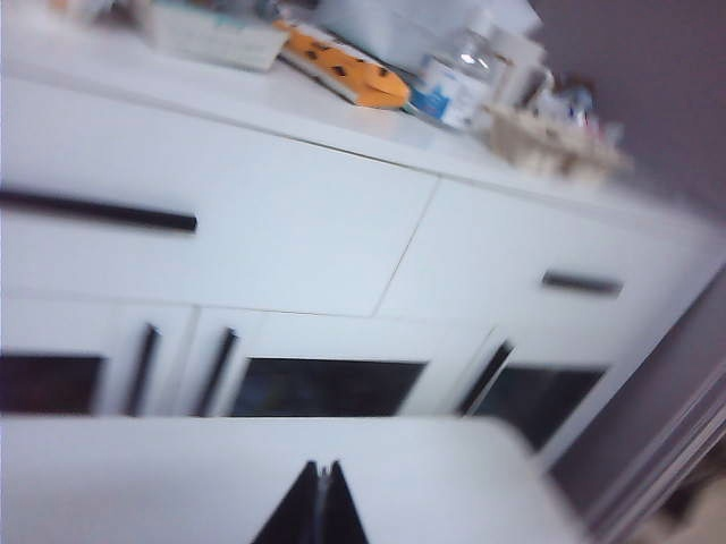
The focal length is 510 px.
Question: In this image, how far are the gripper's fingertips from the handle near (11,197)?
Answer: Close to 39.3 cm.

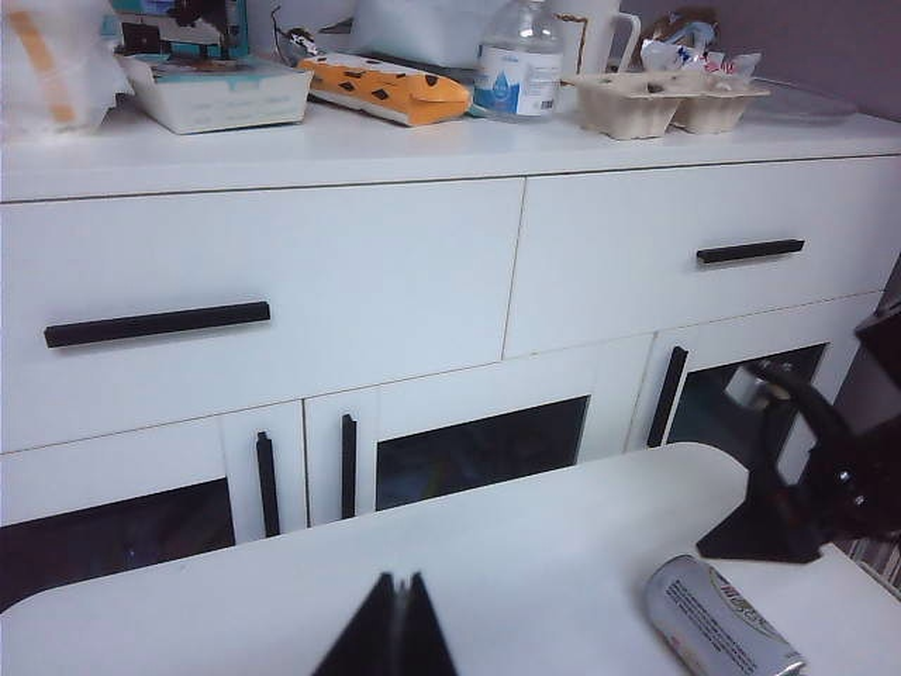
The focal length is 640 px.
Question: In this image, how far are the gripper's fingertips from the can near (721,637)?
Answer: Close to 44.5 cm.

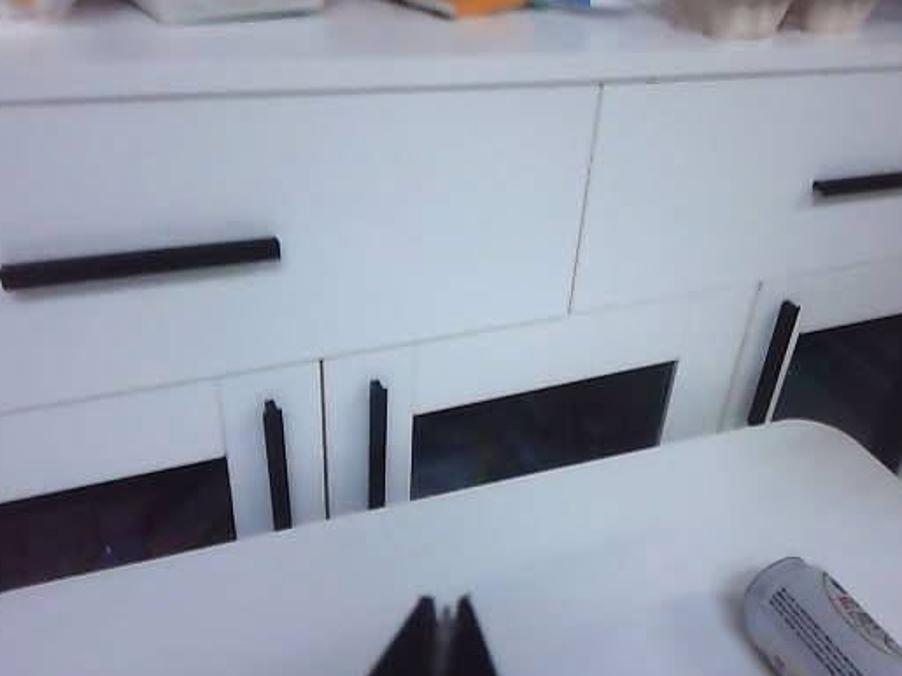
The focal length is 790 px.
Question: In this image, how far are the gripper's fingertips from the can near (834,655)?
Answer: Close to 44.5 cm.

